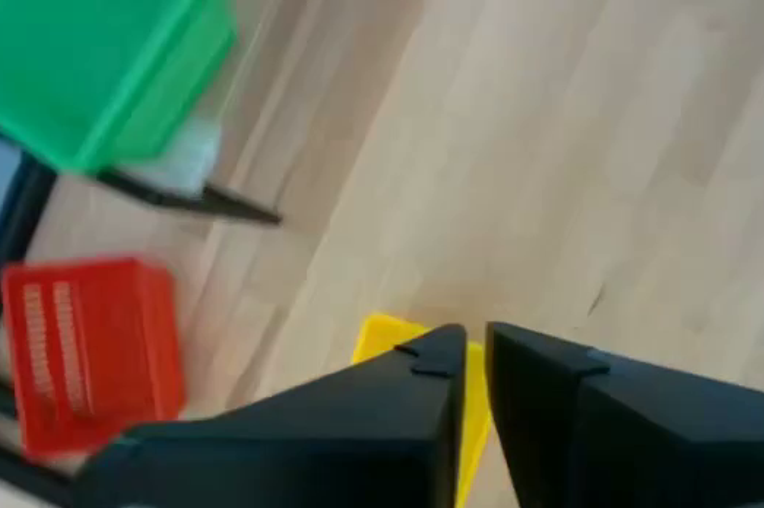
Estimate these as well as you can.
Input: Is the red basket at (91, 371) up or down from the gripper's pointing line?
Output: down
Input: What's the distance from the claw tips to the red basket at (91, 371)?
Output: 434 mm
